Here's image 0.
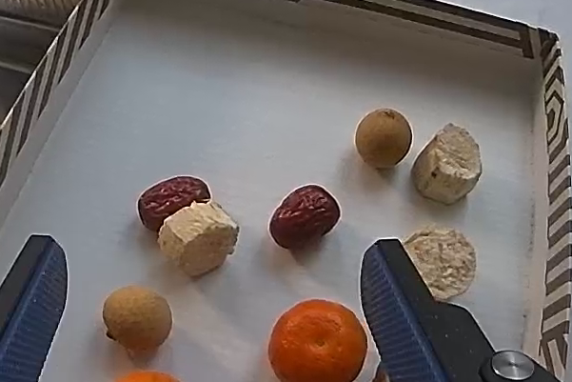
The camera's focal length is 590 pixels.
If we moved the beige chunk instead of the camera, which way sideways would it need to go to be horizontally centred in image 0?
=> Right
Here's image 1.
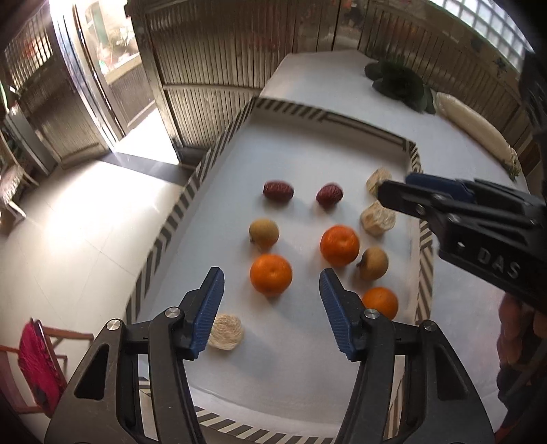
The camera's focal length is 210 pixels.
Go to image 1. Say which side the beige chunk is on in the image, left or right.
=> Right
